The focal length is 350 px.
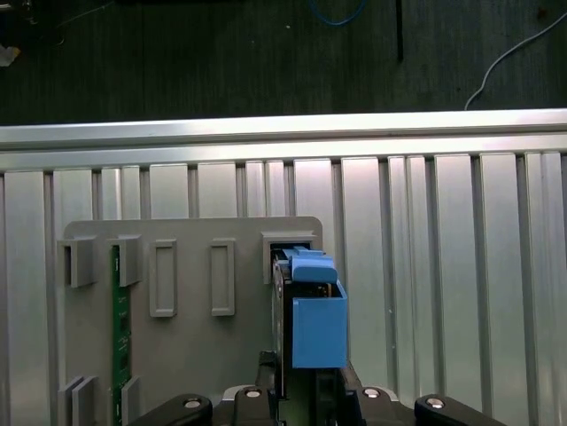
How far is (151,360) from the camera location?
0.900 ft

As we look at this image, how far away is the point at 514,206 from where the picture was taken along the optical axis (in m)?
0.29

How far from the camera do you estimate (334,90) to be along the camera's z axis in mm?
1119

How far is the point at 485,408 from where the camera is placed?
0.957 ft

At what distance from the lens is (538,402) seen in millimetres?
292

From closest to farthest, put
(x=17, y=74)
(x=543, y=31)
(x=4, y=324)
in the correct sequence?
(x=4, y=324)
(x=17, y=74)
(x=543, y=31)

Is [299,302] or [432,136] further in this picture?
[432,136]

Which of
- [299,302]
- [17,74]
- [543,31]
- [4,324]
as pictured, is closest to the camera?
[299,302]

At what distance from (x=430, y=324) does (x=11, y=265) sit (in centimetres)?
34.6

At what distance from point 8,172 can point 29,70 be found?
1.08m

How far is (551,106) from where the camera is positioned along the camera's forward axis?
3.792 feet

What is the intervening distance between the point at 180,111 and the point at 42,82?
1.454 ft

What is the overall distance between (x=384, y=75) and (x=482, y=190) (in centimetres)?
95.3

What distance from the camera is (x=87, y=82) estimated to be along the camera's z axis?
3.590 ft

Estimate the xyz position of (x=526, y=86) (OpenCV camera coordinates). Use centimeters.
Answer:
(80.9, -43.5, 115.4)

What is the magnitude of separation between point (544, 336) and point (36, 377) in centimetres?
42.1

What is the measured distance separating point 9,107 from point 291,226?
1235mm

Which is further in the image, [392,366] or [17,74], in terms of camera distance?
[17,74]

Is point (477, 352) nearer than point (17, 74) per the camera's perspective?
Yes

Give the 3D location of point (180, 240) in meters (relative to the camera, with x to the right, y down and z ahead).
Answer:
(-0.081, 0.019, 0.275)

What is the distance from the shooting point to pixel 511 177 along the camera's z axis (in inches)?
11.61

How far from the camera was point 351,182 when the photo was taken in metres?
0.29

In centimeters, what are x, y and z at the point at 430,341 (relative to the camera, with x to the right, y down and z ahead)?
(12.2, 10.3, 29.1)
